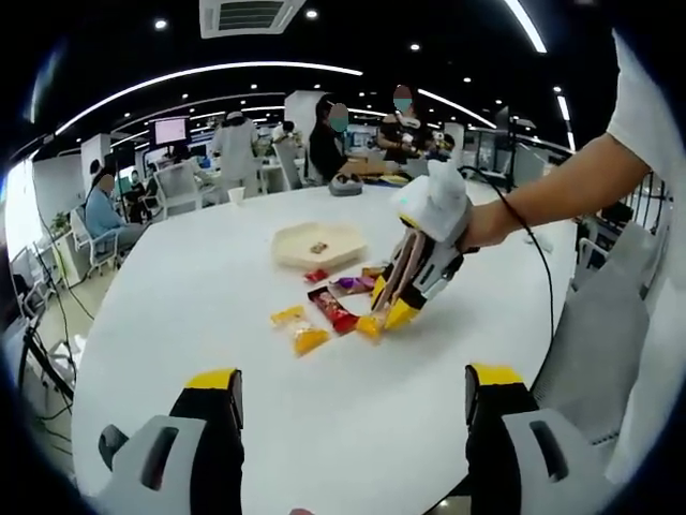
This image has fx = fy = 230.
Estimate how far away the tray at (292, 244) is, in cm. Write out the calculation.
True size ≈ 20.6 cm
Edge pixels: (272, 246), (366, 246)
Size in the image = 366 - 272 = 94 px
Depth = focal length · true size / size in the image = 230 · 20.6 / 94 = 50.4 cm
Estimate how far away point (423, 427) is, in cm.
17.9
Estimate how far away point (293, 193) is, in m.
1.04
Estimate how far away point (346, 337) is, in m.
0.29
